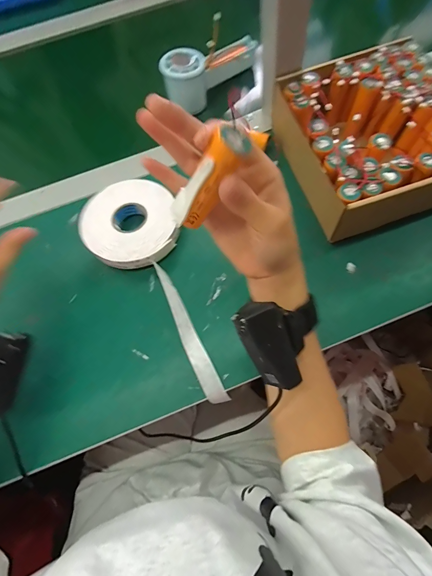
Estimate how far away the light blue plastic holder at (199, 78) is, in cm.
43.1
